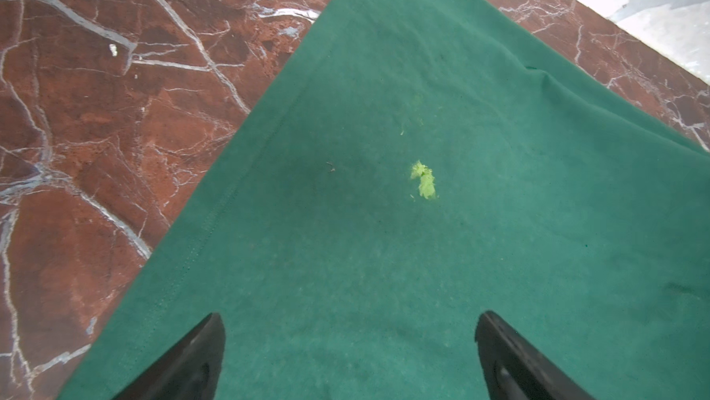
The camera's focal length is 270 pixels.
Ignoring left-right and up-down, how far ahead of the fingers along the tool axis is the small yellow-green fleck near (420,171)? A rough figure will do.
Close to 136 mm.
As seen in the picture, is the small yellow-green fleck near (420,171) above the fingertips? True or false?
True.
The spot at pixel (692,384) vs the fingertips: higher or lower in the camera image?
The spot at pixel (692,384) is lower in the camera image.
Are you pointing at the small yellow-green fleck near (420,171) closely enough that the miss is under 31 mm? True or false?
false
